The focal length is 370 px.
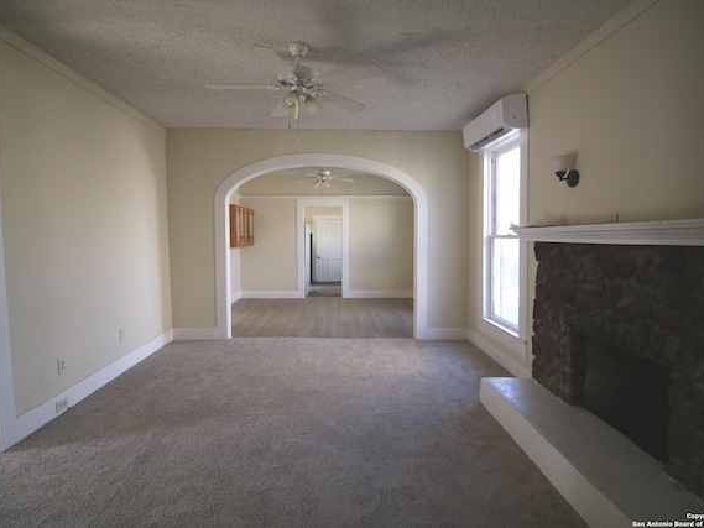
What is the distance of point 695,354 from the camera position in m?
1.57

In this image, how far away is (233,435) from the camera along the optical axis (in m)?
2.42

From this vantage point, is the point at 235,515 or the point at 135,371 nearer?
the point at 235,515

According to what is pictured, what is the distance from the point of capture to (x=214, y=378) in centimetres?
337

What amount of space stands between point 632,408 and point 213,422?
275 cm

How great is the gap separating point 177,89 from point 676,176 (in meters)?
3.69

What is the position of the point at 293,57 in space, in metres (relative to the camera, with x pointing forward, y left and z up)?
(2.66, 0.43, 1.50)

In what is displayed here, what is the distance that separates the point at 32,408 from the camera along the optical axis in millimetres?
2444

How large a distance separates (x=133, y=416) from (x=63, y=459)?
533mm

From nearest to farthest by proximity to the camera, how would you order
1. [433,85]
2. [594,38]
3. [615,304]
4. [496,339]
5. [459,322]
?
[615,304]
[594,38]
[433,85]
[496,339]
[459,322]

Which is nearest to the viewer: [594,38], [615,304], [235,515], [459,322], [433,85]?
[235,515]

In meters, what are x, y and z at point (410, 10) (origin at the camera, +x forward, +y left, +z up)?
(2.17, -0.34, 1.49)

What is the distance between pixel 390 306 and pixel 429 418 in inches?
180

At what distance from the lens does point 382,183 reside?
792 cm

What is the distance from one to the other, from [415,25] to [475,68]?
85cm

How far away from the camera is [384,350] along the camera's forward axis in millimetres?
4277

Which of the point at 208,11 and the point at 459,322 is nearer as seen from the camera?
the point at 208,11

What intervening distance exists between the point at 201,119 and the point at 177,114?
10.3 inches

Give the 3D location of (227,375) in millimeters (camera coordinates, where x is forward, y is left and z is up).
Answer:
(3468, 1194, -1061)

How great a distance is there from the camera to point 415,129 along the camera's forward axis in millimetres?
4533

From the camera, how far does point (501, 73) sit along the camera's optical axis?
3043mm

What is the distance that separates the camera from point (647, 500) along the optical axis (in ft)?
5.14

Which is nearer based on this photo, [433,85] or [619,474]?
[619,474]
